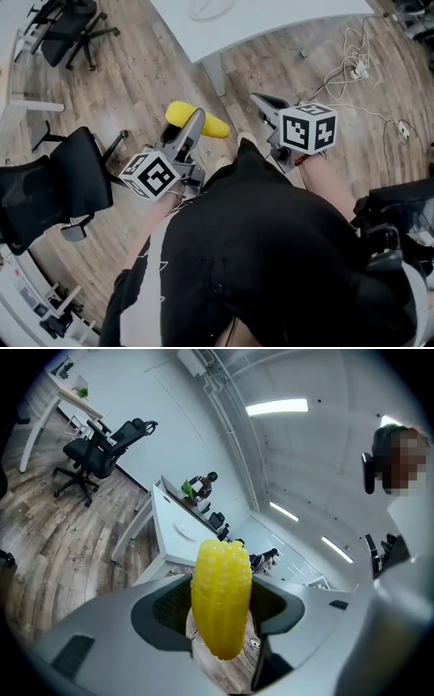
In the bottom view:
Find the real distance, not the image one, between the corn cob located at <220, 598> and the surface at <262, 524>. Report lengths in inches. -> approximately 196.6 in
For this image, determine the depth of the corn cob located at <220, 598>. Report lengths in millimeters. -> approximately 65 mm
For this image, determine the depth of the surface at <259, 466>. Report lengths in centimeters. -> approximately 345.1 cm
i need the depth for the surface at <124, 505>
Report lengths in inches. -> approximately 51.3 in
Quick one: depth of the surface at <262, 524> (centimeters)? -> approximately 462.3 cm
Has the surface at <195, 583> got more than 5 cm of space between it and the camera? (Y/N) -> Y
